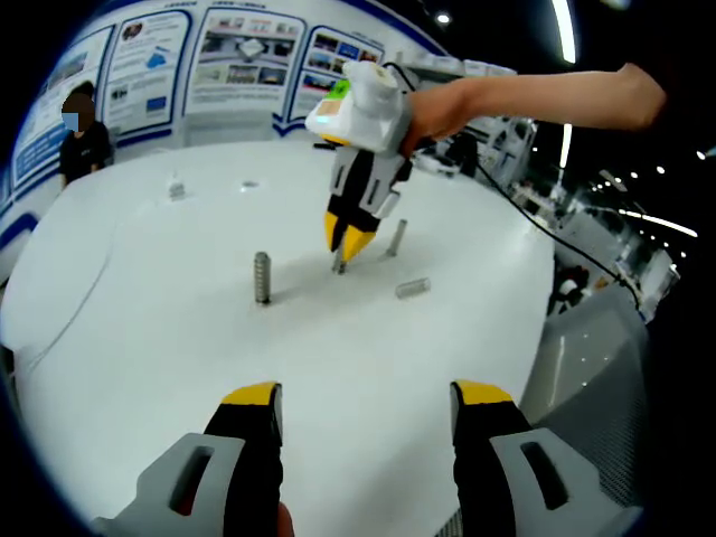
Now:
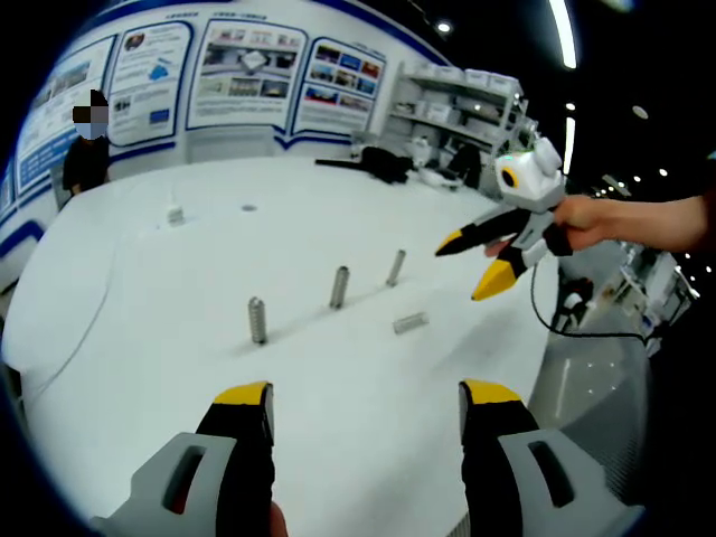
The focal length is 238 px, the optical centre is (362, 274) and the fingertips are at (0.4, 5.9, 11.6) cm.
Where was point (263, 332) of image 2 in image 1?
[267, 292]
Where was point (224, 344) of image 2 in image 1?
[226, 306]
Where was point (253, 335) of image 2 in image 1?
[257, 294]
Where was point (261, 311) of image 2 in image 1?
[266, 267]
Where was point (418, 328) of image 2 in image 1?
[420, 294]
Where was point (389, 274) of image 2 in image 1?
[391, 244]
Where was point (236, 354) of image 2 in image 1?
[238, 316]
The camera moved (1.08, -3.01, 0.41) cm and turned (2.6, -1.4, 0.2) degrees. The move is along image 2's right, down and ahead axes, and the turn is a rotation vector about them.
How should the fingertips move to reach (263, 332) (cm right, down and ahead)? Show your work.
Same point in image 1: (267, 292)
Lens distortion: too large to triangulate
Depth by eye ~ 21.4 cm
Right of the camera ~ -9.7 cm
Down from the camera ~ 5.8 cm
From the fingertips = (right, down, depth) - fingertips = (-9.7, 5.8, 21.4) - (0.4, 5.9, 11.6) = (-10.1, -0.1, 9.8) cm
Between the fingers? no
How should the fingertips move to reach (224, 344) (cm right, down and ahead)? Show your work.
Same point in image 1: (226, 306)
Lens distortion: too large to triangulate
Depth by eye ~ 20.6 cm
Right of the camera ~ -14.1 cm
Down from the camera ~ 7.1 cm
From the fingertips = (right, down, depth) - fingertips = (-14.1, 7.1, 20.6) - (0.4, 5.9, 11.6) = (-14.5, 1.2, 9.0) cm
Between the fingers? no
